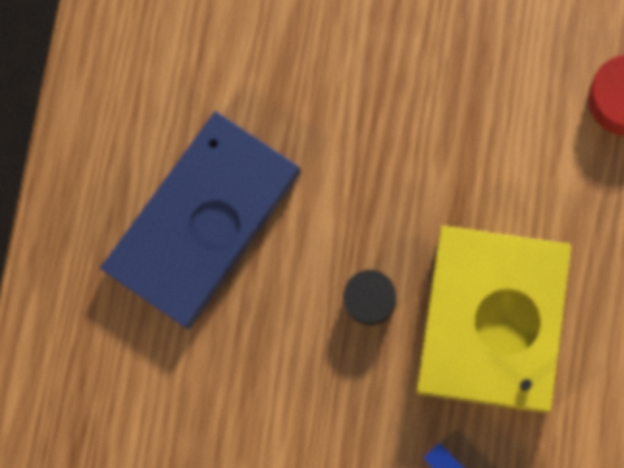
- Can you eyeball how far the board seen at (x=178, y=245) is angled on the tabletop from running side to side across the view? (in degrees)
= 55
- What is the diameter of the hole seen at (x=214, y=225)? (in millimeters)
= 29
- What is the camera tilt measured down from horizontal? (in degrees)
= 79
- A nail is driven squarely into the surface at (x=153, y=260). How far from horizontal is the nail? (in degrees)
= 90
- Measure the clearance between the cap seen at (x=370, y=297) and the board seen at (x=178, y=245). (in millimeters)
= 61
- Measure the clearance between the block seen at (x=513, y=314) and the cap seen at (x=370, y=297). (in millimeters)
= 19
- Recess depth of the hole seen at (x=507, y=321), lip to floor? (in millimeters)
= 12
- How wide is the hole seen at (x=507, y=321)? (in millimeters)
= 37
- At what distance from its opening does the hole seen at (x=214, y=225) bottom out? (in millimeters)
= 3
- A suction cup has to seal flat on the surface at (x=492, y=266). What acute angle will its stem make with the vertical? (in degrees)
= 0
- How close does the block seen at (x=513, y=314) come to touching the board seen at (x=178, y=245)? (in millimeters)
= 88
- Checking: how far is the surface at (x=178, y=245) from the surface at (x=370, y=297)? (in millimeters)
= 113
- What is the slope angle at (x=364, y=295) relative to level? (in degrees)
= 0
